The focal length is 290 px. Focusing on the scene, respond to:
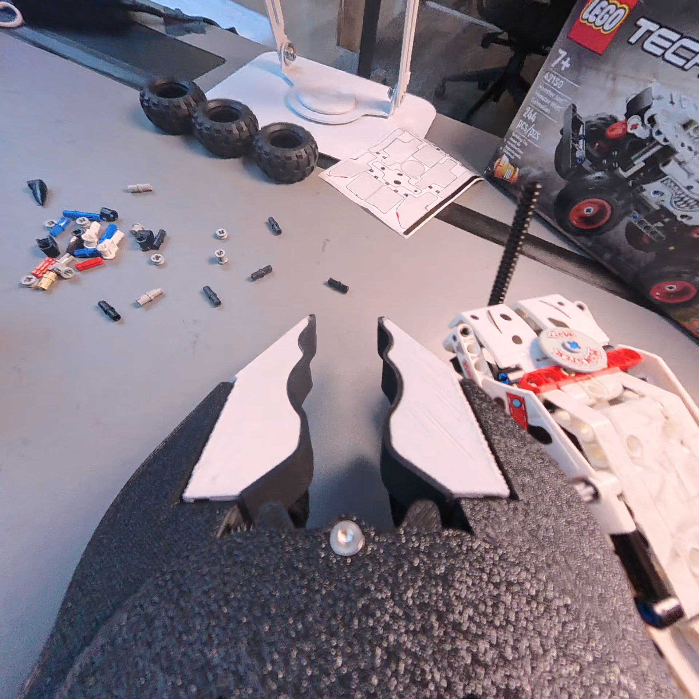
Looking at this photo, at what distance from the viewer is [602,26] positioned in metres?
0.194

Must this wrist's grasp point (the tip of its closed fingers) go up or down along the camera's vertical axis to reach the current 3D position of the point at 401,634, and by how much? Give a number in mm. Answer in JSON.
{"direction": "down", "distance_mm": 55}

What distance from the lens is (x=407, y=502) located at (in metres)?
0.075

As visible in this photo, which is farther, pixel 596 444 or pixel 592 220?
pixel 592 220

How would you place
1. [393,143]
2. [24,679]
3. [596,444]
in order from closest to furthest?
[596,444], [24,679], [393,143]

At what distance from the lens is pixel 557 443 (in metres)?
0.093

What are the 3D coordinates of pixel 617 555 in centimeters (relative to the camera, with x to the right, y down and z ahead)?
(7.9, 6.0, 8.6)

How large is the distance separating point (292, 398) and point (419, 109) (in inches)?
15.72

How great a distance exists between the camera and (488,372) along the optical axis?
0.118 meters

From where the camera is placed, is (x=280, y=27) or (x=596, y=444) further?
(x=280, y=27)

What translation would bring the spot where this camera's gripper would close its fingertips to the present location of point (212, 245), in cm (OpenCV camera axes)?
(-10.3, -6.4, 6.9)

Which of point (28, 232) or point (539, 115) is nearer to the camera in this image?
point (28, 232)

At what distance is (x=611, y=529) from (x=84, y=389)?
0.240 meters

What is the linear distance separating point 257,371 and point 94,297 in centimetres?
17.0

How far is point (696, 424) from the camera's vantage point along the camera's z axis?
10.2 cm

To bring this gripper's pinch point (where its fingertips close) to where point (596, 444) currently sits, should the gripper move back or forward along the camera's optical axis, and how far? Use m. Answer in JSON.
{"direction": "back", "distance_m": 0.062}

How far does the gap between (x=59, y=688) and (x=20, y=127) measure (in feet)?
1.332

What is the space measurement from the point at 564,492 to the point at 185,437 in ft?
0.293

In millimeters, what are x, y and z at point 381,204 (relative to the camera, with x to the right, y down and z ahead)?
(28, -129, 261)

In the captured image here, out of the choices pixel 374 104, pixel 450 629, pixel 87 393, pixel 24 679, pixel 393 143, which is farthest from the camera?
pixel 374 104

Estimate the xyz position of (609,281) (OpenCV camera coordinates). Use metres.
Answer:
(0.226, -0.059, 0.255)

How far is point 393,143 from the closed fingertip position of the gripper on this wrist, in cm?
24.9

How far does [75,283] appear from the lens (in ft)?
0.638

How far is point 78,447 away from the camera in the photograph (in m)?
0.152

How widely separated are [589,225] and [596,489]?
0.846 ft

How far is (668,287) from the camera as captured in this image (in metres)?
0.230

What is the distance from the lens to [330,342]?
197 millimetres
